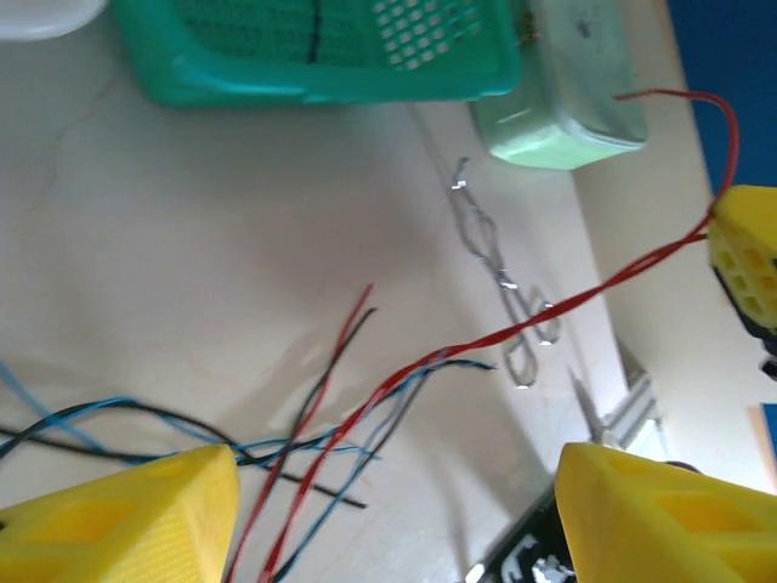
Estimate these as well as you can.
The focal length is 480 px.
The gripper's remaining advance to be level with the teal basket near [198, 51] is 12.8 cm.
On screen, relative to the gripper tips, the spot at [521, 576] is lower.
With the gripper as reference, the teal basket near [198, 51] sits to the left.
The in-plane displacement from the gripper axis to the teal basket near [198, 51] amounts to 7.4 cm left and 7.6 cm up.
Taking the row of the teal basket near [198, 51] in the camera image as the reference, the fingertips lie below it.
